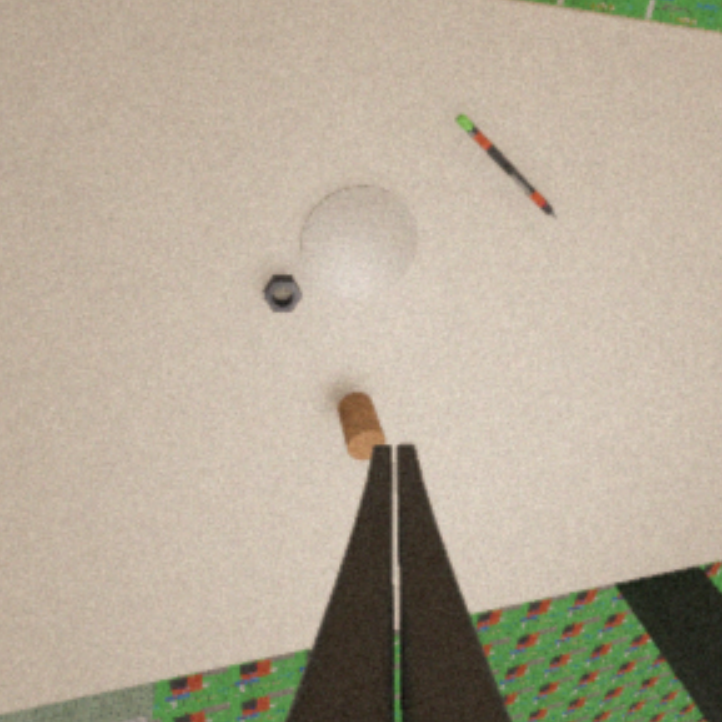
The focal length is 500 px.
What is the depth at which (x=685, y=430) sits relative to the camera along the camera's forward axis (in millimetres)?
607

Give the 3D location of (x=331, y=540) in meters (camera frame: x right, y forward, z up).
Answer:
(-0.025, 0.576, -0.181)

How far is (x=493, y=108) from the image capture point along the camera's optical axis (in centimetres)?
34.2

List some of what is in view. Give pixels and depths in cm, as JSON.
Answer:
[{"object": "pen", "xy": [503, 163], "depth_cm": 36.0}, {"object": "nut", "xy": [288, 301], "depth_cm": 39.5}, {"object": "cylinder", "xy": [361, 425], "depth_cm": 43.2}]

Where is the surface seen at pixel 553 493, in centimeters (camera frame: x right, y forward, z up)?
(23.6, 61.6, -14.9)

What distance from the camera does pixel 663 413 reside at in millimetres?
580

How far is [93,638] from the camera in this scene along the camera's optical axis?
1.899ft

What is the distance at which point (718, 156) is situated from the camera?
401mm

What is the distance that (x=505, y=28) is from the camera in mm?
311

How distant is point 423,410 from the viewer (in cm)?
49.9

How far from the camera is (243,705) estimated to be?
2.513 meters
